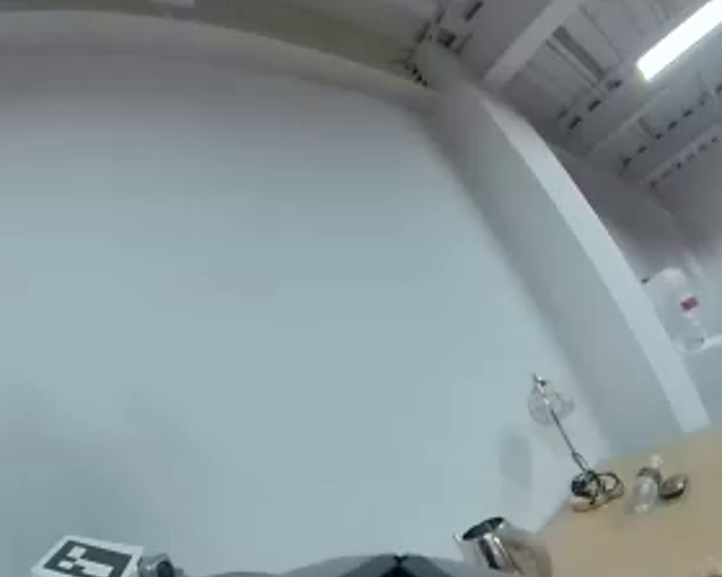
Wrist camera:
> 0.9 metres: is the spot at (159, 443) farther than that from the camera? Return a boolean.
False
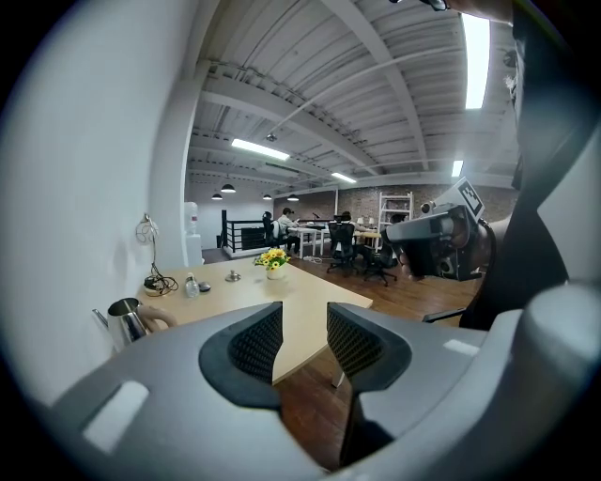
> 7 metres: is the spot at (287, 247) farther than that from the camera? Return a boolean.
False
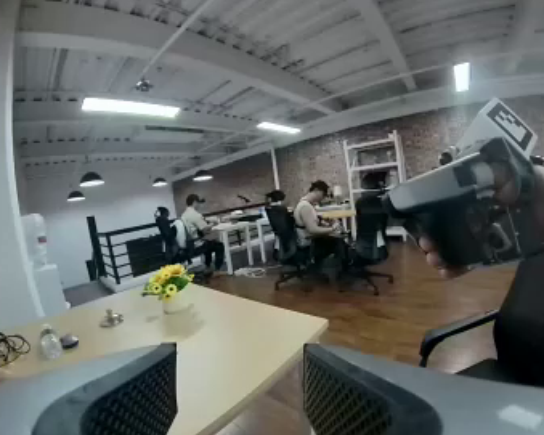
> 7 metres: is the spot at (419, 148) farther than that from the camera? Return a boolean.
False
